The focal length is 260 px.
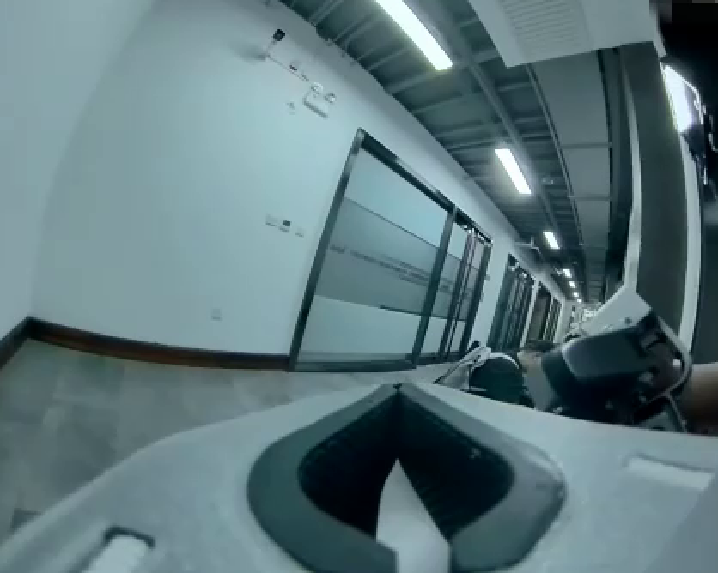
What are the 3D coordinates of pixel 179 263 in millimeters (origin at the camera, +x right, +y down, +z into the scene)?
(-1371, -149, 1810)

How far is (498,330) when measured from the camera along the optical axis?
454.0 centimetres

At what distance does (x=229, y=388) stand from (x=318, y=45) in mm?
3211

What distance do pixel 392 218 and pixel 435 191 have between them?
89.9 centimetres

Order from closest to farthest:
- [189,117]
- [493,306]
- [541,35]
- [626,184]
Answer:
[541,35], [189,117], [626,184], [493,306]

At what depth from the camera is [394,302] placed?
336.4cm

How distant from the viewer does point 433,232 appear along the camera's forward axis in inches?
142.33

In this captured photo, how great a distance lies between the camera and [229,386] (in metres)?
1.929

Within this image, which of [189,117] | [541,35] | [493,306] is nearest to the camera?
[541,35]

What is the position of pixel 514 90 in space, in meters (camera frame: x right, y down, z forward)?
(1.540, -2.006, 1.895)

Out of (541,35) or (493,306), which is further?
(493,306)

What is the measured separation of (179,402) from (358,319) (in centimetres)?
195.7

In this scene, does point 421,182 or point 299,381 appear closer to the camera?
point 299,381

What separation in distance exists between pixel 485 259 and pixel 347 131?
3376mm

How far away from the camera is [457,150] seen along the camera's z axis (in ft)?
11.018

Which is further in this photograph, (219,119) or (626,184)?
(626,184)

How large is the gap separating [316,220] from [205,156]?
3.675 feet

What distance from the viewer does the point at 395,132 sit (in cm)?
278.6

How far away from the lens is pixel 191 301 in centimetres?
191.4

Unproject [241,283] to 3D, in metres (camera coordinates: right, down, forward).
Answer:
(-0.996, -0.011, 2.143)

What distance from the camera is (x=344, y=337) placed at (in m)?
2.957

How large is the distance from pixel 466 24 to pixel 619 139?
6.104ft

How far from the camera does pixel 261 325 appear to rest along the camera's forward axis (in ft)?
7.623
